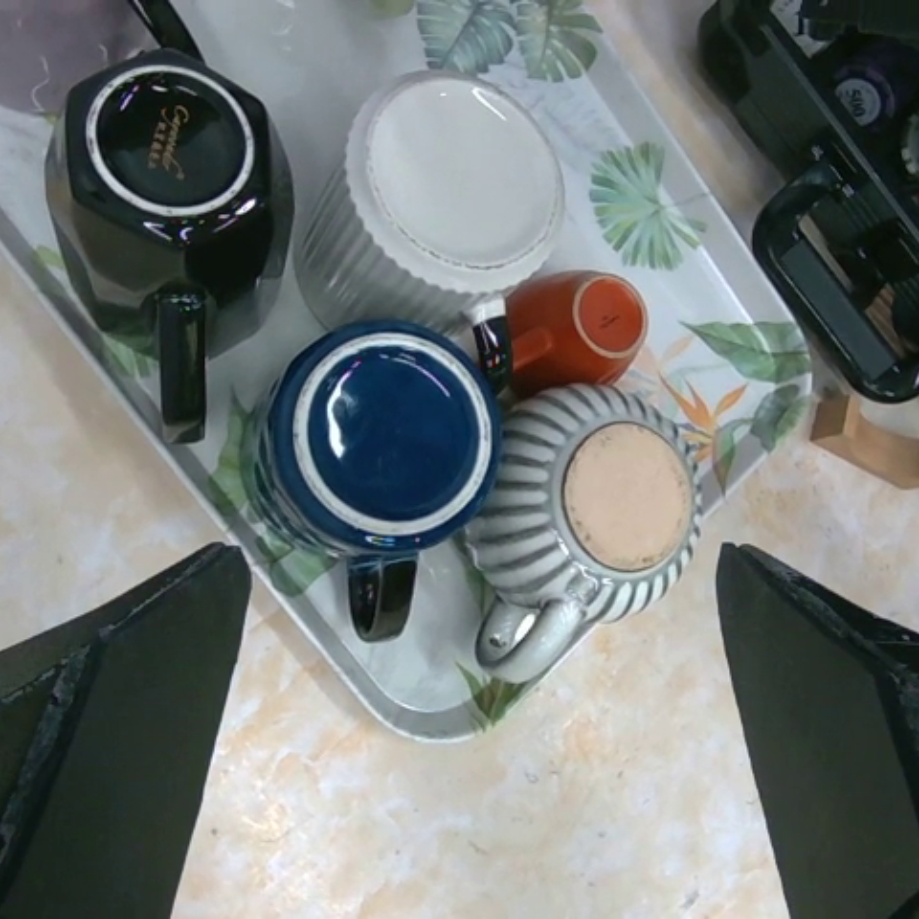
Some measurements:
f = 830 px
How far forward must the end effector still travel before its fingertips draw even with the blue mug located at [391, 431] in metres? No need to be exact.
0.11
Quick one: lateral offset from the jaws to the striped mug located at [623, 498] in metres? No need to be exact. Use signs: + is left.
-0.06
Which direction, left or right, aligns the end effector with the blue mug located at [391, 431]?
left
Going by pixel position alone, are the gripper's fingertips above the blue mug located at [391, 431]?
no
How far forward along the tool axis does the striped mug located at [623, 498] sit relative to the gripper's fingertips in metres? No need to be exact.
0.12
